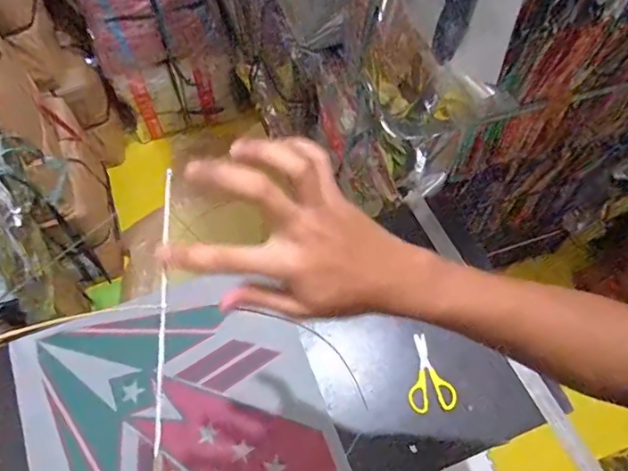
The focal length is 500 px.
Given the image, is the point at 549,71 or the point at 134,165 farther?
the point at 134,165

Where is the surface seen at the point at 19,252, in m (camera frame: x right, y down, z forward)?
(-0.460, 0.026, 0.787)

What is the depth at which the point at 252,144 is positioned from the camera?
0.338 metres

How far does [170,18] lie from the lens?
1.387 metres

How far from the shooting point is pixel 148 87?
5.207 ft

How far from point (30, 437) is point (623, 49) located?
40.72 inches

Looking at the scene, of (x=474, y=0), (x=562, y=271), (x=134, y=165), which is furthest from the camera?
(x=134, y=165)

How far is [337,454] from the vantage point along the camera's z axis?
0.718 m

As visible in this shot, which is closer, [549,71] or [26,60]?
[549,71]

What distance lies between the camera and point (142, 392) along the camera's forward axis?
2.455 feet

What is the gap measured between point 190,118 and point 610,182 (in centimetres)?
128.8

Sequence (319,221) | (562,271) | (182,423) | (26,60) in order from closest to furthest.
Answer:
(319,221) < (182,423) < (26,60) < (562,271)

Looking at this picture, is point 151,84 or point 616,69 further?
point 151,84

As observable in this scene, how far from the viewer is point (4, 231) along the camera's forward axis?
74.9 cm

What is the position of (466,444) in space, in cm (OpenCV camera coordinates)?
(22.0, 30.2, 72.8)

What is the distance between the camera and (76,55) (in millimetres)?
1525

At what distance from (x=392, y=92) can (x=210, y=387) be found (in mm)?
517

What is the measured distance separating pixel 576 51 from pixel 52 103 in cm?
131.3

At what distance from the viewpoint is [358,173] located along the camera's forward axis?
0.991 metres

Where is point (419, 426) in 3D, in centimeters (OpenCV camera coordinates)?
(15.4, 27.8, 73.3)

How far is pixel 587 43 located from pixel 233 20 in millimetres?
1079

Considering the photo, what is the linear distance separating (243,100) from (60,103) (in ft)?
1.928

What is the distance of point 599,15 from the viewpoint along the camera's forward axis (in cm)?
64.1
